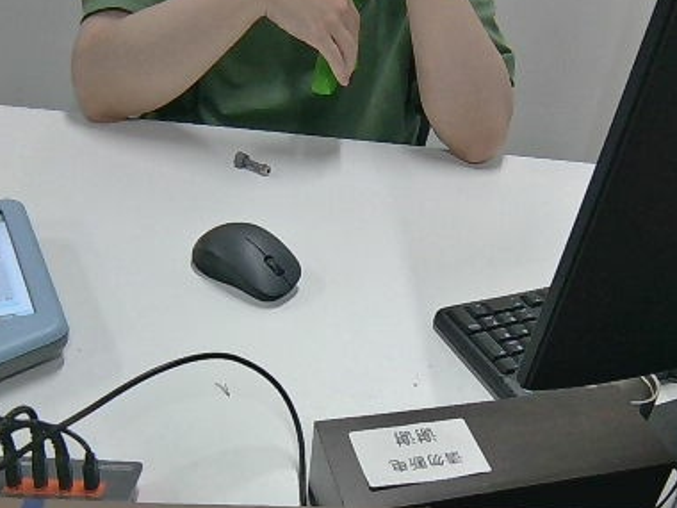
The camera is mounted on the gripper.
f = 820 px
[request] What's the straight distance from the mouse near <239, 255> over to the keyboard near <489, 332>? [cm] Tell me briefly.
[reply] That's roughly 23.0 cm.
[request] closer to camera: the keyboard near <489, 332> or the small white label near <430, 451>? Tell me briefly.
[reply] The closer one is the small white label.
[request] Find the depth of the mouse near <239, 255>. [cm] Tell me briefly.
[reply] It's about 72.9 cm away.
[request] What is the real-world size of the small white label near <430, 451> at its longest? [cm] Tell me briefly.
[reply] 7.8 cm.
